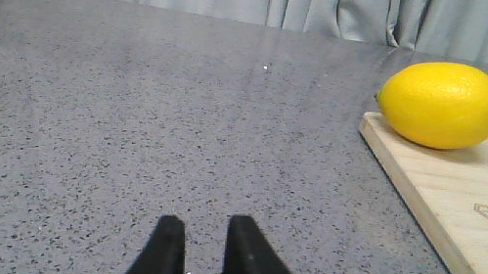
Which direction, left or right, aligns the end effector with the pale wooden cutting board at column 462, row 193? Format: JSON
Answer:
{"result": "right"}
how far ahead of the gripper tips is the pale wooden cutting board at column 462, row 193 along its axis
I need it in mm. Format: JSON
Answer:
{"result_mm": 184}
